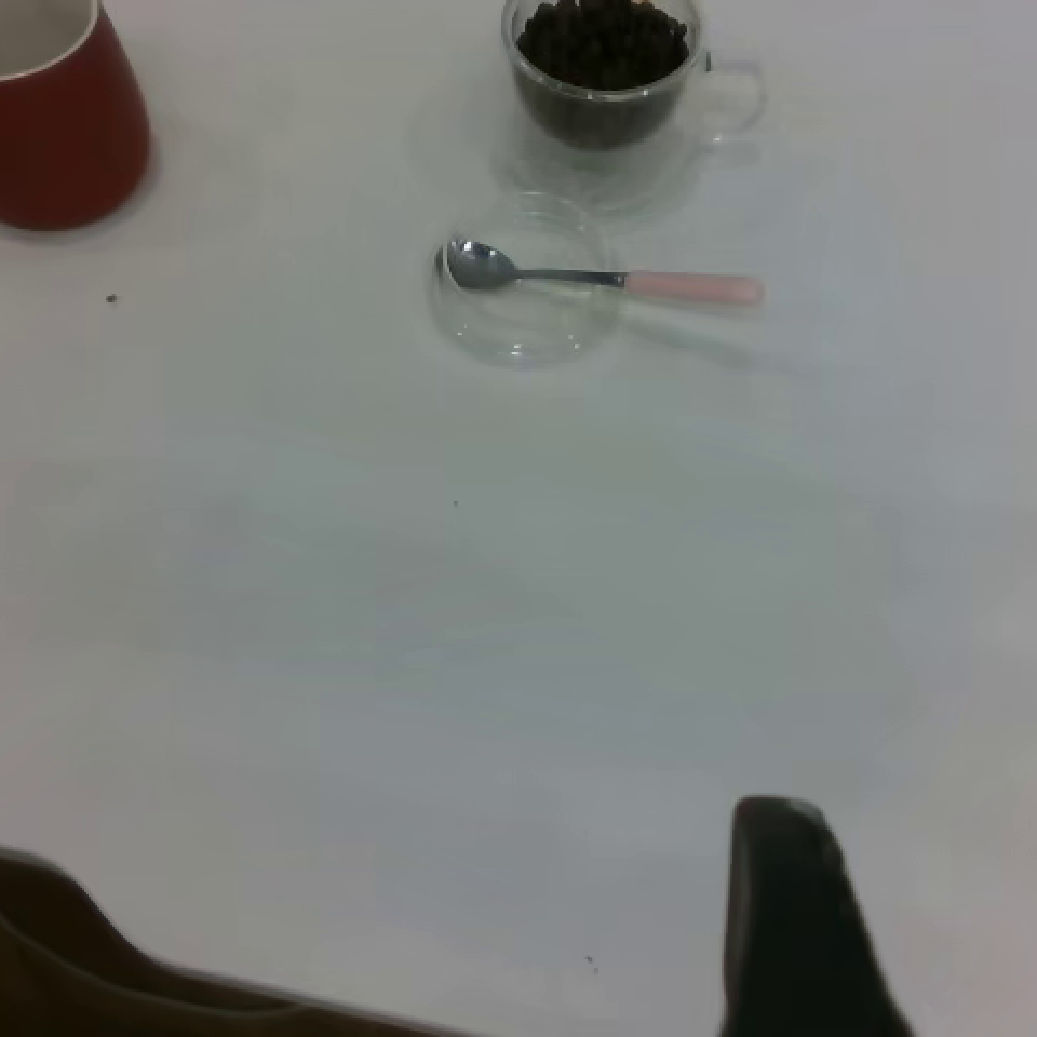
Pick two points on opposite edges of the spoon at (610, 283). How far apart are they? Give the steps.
Actual span ≈ 14.1 cm
Edges: (446, 261), (757, 303)
Span in pixels = sqrt((757 - 446)^2 + (303 - 261)^2) = 314 px
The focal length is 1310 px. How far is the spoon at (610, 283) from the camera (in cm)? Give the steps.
Distance = focal length * actual span / span in pixels = 1310 * 14.1 / 314 = 58.8 cm
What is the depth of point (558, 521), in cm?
53.8
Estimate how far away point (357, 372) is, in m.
0.574
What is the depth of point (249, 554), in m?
0.529
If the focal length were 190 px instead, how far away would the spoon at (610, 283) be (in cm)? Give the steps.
Distance = focal length * actual span / span in pixels = 190 * 14.1 / 314 = 8.5 cm
